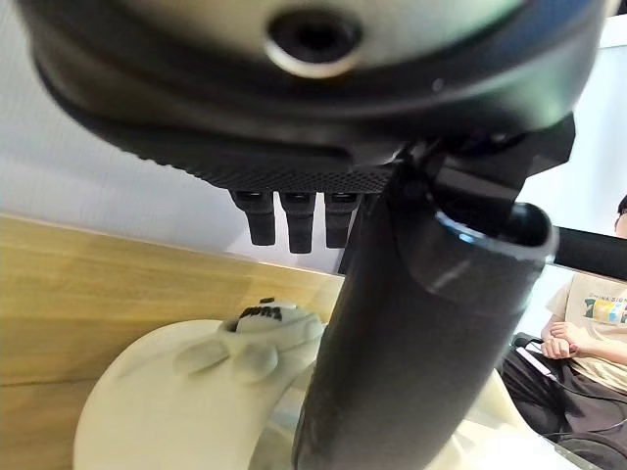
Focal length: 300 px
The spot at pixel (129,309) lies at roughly 14.4 cm from the camera.
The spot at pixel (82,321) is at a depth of 13.1 cm.
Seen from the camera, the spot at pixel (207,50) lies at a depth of 4.4 cm.
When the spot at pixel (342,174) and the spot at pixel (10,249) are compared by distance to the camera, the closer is the spot at pixel (342,174).
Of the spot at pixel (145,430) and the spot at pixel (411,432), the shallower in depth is the spot at pixel (411,432).
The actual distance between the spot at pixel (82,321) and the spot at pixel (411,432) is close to 14.2 cm.
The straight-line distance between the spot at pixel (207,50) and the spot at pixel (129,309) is 14.0 cm.
